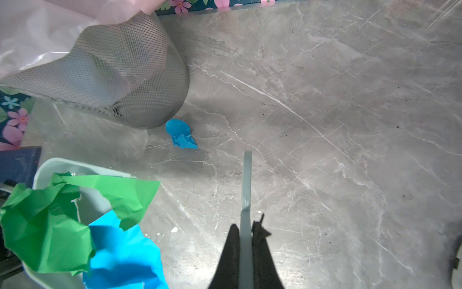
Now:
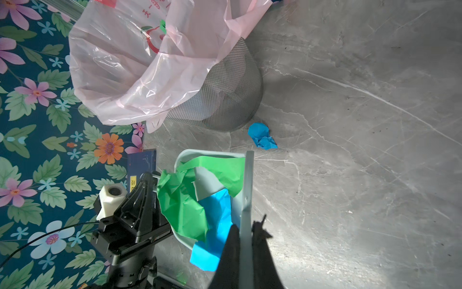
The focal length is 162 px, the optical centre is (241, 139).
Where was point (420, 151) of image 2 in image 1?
[313, 153]
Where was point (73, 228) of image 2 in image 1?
out of view
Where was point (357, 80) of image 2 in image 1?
[271, 90]
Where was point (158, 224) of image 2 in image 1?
moved
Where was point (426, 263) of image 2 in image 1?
[315, 253]
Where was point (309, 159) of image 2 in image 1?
[227, 160]
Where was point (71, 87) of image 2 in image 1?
out of view
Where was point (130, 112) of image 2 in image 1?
out of view
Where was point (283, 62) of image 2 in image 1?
[210, 64]
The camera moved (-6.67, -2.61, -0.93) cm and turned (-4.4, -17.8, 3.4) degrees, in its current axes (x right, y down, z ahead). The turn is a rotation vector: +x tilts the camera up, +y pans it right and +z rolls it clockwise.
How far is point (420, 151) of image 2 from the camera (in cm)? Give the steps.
In image 1: (313, 153)
Lens distortion: small
Without the rotation = (313, 153) rotated by (4.4, 17.8, -3.4) degrees = (386, 135)
Shift in x = 386 - 420 = -34 px
Pixels from centre = 386 - 241 = 145 px
Depth = (focal length × move right - pixels from centre × move ahead) / shift = (162 × (-6.67) - 145 × (-0.93)) / (-34) = (-1080.54 - (-134.85)) / (-34) = -945.69 / (-34) = 27.8 cm
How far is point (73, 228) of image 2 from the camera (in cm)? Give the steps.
In image 1: out of view, so can't triangulate
Depth by eye ≈ 50.3 cm
